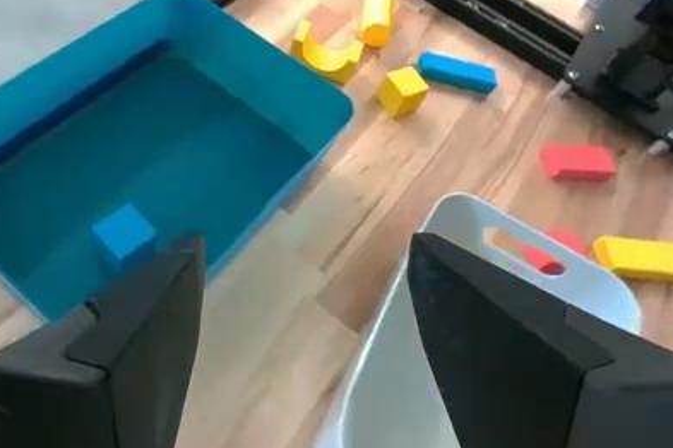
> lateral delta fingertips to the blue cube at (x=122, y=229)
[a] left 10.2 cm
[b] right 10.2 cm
a
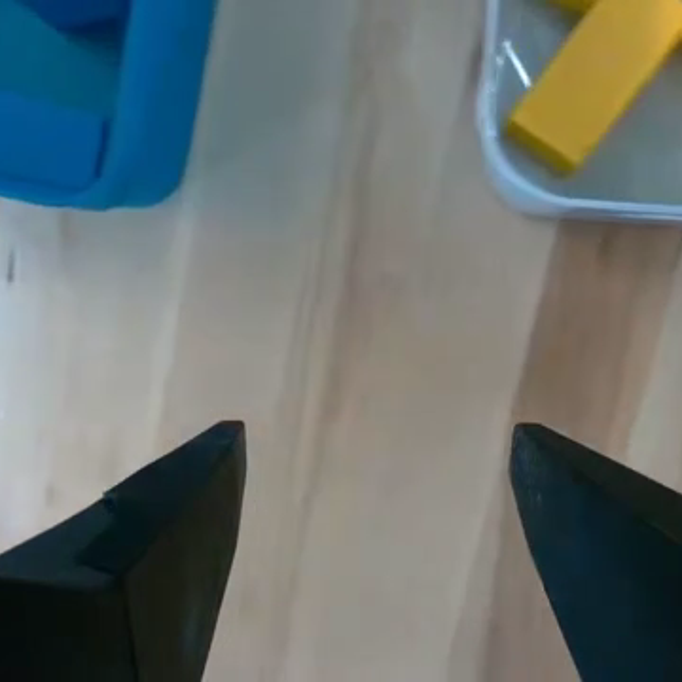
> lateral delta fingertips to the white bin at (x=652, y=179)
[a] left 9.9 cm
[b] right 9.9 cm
b
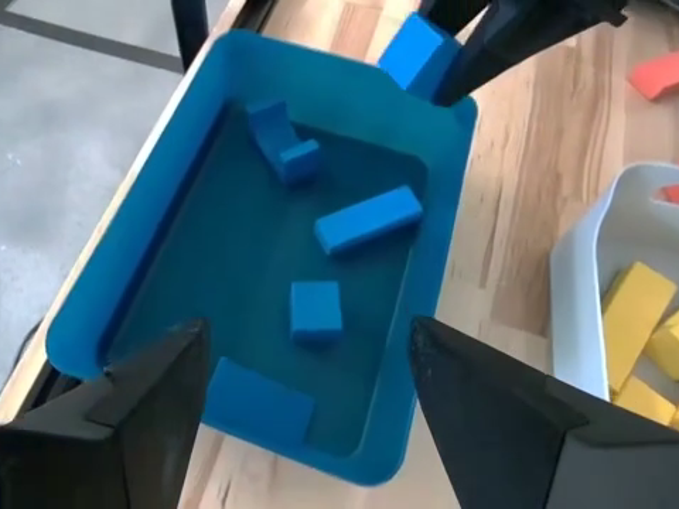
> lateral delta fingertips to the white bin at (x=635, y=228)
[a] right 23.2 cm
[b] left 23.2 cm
a
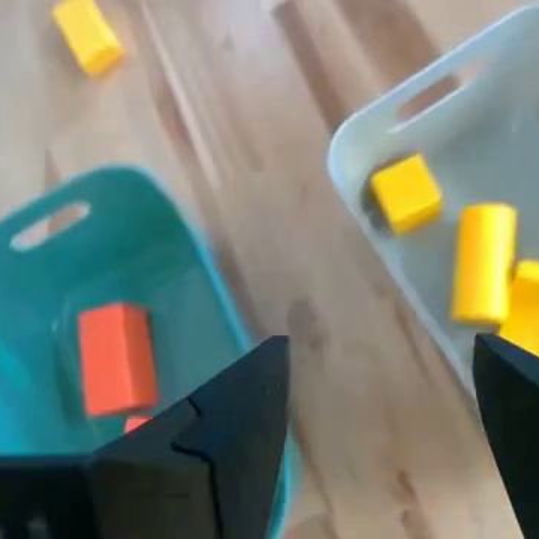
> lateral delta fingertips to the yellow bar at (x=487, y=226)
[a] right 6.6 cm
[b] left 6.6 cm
a
